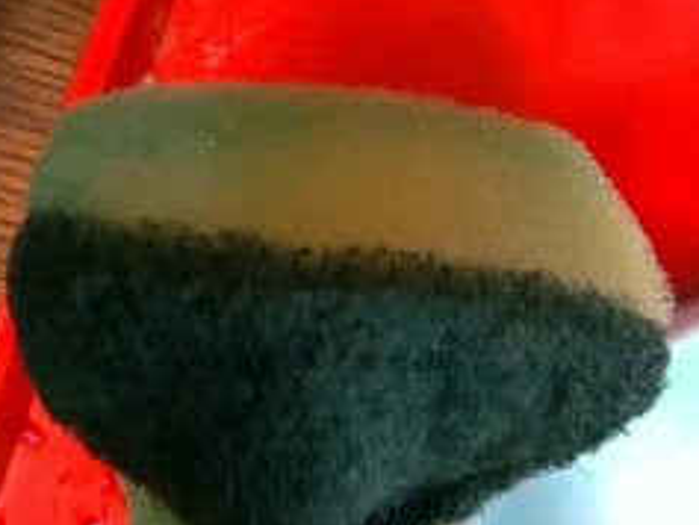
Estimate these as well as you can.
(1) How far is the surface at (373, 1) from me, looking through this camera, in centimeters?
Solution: 15.6 centimeters
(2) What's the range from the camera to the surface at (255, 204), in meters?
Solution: 0.078 meters
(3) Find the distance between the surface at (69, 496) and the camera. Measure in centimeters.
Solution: 16.7 centimeters
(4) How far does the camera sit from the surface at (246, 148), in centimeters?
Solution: 8.1 centimeters
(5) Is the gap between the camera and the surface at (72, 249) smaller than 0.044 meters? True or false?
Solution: false
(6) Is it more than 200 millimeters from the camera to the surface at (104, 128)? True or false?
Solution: false
